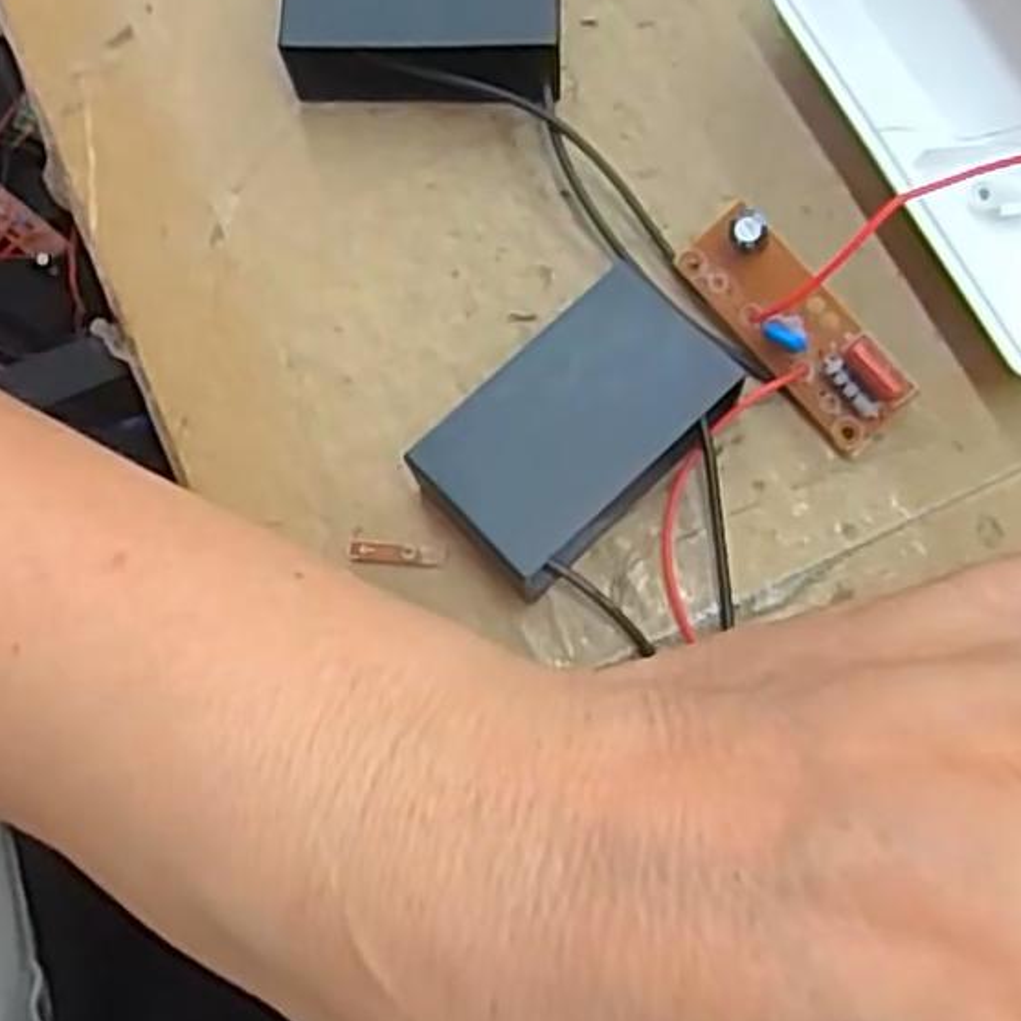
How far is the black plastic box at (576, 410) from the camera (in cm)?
19.0
